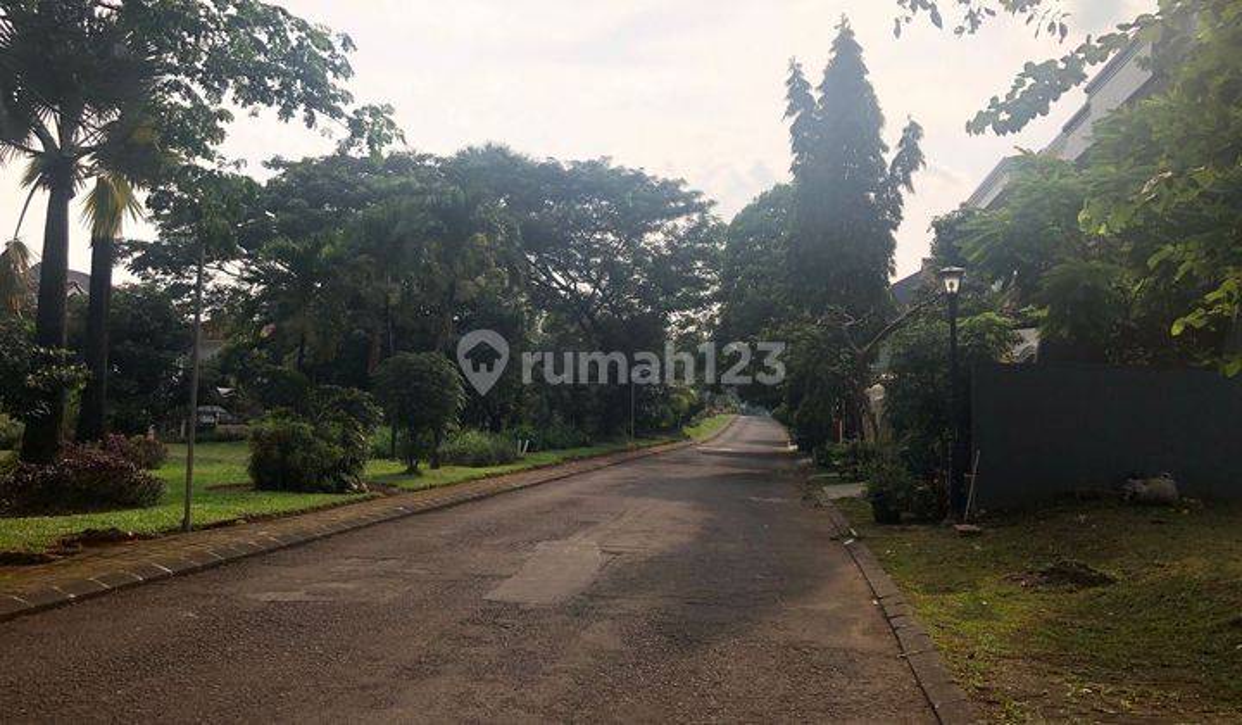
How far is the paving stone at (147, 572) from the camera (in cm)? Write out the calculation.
Edge pixels: (129, 575), (171, 568)
Physical span: about 35.8 cm
Span in pixels = sqrt((171 - 129)^2 + (575 - 568)^2) = 43 px
Focal length: about 940 px
Distance = focal length * physical span / span in pixels = 940 * 35.8 / 43 = 782.6 cm
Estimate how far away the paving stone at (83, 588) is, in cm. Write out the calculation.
Edge pixels: (64, 593), (106, 584)
Physical span: about 32.7 cm
Span in pixels = sqrt((106 - 64)^2 + (593 - 584)^2) = 43 px
Distance = focal length * physical span / span in pixels = 940 * 32.7 / 43 = 714.8 cm
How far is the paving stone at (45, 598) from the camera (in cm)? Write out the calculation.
Edge pixels: (25, 603), (70, 593)
Physical span: about 33.4 cm
Span in pixels = sqrt((70 - 25)^2 + (603 - 593)^2) = 46 px
Distance = focal length * physical span / span in pixels = 940 * 33.4 / 46 = 682.5 cm
